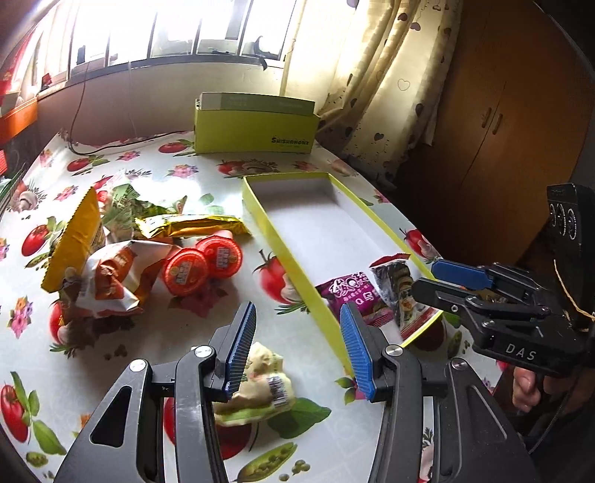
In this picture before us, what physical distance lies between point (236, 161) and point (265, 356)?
369 millimetres

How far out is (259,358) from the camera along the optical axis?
0.16m

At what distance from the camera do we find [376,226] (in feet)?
1.03

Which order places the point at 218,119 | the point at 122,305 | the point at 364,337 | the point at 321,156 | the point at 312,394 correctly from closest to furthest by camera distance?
1. the point at 364,337
2. the point at 122,305
3. the point at 312,394
4. the point at 218,119
5. the point at 321,156

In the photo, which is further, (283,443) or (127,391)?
(283,443)

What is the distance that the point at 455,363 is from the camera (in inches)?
2.46

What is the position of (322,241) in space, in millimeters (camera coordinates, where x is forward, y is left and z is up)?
(295, -35, 11)

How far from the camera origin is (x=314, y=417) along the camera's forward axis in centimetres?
14.7

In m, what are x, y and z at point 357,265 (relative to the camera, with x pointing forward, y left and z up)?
(0.277, -0.076, -0.020)

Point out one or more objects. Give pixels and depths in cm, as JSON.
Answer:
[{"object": "orange crinkled bag", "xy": [112, 277], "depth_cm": 12.8}, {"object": "flower-and-tomato tabletop", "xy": [155, 159], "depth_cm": 36.9}, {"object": "crumpled pale yellow-green wrapped snack", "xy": [260, 386], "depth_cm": 14.1}, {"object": "gold foil bar", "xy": [190, 225], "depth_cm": 21.9}]

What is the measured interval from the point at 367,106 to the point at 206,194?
2.499ft

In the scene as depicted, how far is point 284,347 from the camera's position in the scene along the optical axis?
0.19 meters

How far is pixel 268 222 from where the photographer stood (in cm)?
25.4

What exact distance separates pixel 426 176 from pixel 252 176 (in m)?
0.92

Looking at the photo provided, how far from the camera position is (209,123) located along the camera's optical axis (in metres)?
0.38

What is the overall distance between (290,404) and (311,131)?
1.704ft

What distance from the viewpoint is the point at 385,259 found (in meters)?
0.24

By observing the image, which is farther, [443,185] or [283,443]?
[443,185]
